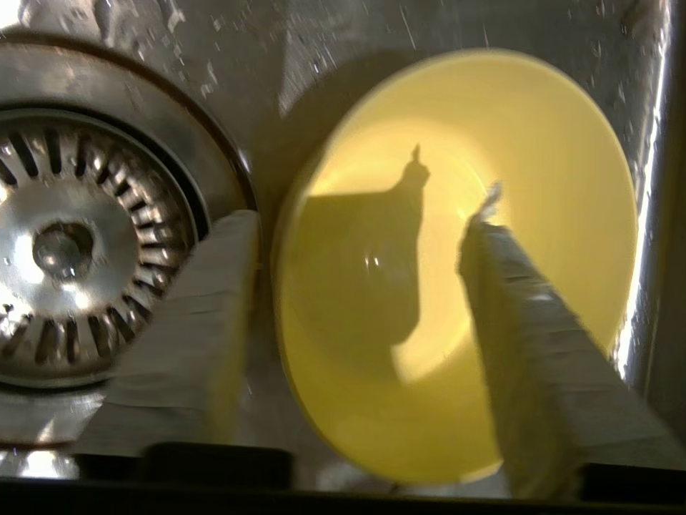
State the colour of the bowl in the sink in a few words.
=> Yellow
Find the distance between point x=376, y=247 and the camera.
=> 16.7cm
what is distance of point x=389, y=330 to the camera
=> 17.3cm
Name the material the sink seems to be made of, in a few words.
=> Shiny metal, likely stainless steel
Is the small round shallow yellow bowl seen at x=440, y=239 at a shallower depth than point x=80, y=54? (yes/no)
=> no
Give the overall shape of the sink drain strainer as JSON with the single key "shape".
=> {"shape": "round"}
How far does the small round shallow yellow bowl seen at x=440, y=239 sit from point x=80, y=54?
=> 13.4cm
